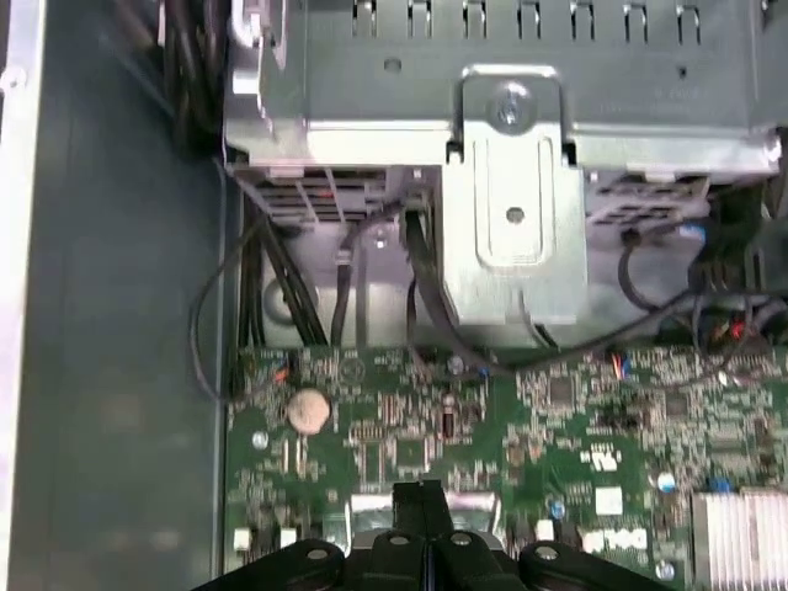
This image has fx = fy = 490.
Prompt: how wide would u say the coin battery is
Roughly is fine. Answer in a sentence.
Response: The coin battery measures 2cm across.

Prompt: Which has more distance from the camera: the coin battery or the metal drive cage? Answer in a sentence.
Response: Given the metal drive cage and the coin battery, the farther one from the lens is the coin battery.

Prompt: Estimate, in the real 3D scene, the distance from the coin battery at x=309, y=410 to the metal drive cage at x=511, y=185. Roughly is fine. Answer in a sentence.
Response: As the crow flies, the coin battery to the metal drive cage is 14cm.

